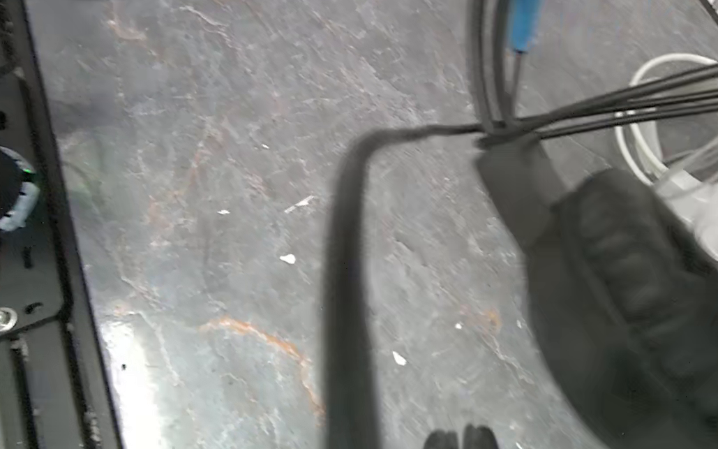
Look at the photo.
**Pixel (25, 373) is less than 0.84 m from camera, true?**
yes

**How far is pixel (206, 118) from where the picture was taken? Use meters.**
Roughly 0.440 m.

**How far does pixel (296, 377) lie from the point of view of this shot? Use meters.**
The camera is 0.377 m from pixel (296, 377).

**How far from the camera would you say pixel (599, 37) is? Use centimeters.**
Close to 48.1 cm.

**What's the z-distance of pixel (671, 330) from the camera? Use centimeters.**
11.2 cm or so.

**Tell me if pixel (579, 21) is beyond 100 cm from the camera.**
no

